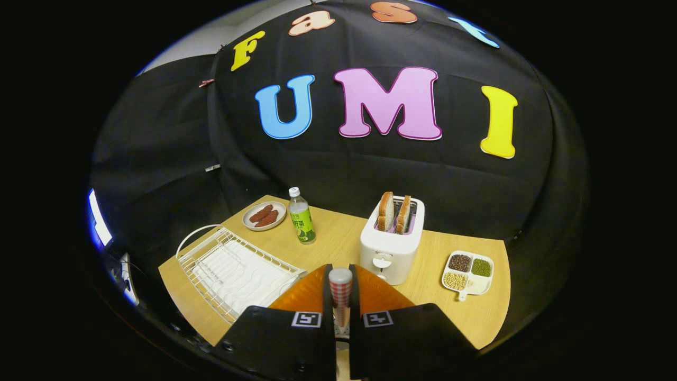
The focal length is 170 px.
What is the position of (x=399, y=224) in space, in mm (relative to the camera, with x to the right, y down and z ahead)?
(116, 63, 345)

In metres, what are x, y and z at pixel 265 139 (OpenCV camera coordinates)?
(-0.376, -0.321, 0.730)

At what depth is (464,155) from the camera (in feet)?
1.513

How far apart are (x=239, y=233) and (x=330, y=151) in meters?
0.521

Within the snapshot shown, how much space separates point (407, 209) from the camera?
14.61 inches

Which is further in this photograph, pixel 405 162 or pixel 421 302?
pixel 405 162

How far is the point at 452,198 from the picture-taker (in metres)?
0.556

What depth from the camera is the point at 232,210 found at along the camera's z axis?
1017 millimetres

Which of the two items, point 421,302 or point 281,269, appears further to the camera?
point 281,269

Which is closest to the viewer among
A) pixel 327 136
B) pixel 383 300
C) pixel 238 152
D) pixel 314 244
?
pixel 383 300

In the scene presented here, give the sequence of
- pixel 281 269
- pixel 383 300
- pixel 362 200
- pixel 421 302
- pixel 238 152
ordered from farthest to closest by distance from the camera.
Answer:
1. pixel 238 152
2. pixel 362 200
3. pixel 281 269
4. pixel 421 302
5. pixel 383 300

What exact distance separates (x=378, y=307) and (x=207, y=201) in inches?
47.95

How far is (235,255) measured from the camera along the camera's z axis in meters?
0.470

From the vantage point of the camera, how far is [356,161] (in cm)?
62.6

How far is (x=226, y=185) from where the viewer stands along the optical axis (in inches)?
38.01

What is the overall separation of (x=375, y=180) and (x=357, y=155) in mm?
125

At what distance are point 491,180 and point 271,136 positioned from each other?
933 millimetres

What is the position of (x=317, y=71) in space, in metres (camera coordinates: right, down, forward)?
(-0.095, -0.529, 0.464)

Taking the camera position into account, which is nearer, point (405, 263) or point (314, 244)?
point (405, 263)

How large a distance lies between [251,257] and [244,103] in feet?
2.691

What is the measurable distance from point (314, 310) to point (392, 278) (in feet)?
1.107

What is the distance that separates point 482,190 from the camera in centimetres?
48.8

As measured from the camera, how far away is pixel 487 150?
41.0cm
